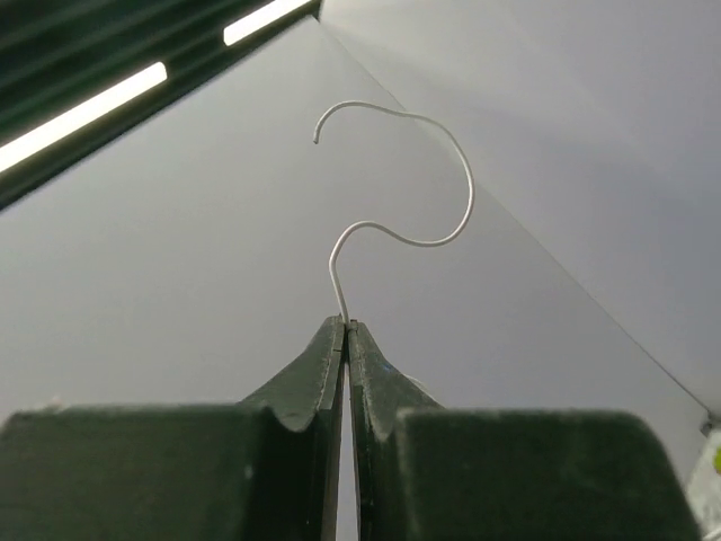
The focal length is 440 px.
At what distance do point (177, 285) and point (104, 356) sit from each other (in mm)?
126

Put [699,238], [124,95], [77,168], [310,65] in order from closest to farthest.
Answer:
1. [699,238]
2. [77,168]
3. [310,65]
4. [124,95]

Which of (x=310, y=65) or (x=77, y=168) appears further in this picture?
(x=310, y=65)

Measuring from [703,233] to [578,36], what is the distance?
0.973ft

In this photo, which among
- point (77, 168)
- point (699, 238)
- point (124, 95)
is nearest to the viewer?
point (699, 238)

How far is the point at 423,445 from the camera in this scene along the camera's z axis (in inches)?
1.26

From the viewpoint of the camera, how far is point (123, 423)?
1.29 inches

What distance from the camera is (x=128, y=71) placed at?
2.097 metres

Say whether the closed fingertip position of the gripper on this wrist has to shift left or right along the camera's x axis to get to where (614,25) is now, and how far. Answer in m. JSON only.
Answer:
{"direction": "right", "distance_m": 0.287}

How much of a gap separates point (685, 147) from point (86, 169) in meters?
0.772

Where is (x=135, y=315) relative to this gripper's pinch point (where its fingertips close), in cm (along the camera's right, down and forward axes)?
(-28.3, 3.5, 43.0)

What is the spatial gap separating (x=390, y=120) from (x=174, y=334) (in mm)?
494

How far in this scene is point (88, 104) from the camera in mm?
2052

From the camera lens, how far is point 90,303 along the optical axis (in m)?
0.570

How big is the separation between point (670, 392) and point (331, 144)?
709 mm

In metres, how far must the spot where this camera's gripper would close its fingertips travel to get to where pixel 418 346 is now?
0.531

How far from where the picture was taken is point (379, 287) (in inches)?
26.52

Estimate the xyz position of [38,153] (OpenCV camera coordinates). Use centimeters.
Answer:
(-146.8, -56.7, 204.9)

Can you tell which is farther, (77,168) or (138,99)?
(138,99)

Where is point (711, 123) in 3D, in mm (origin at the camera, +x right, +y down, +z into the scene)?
(392, -165, 476)

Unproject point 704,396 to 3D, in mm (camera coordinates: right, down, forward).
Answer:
(592, 204, 732)

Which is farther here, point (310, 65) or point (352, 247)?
point (310, 65)

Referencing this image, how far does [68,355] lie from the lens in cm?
54.7

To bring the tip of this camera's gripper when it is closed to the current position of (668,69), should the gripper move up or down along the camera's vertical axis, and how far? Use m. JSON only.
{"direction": "up", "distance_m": 0.238}

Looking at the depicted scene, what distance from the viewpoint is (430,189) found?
74.2cm

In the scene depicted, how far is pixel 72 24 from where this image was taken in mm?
1709
